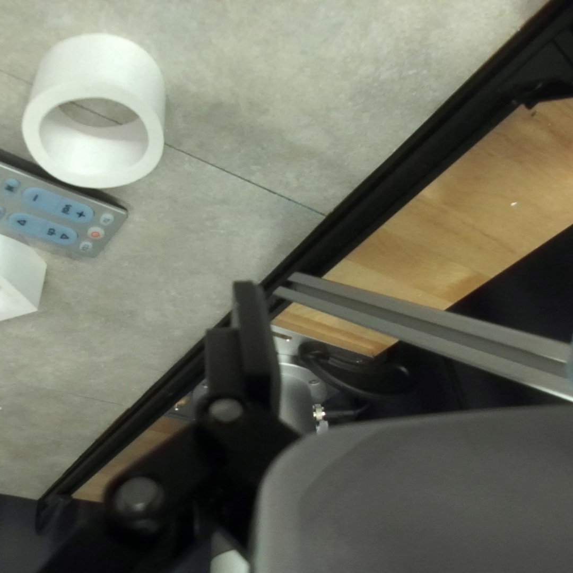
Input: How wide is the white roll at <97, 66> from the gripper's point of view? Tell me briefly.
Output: Roughly 61 millimetres.
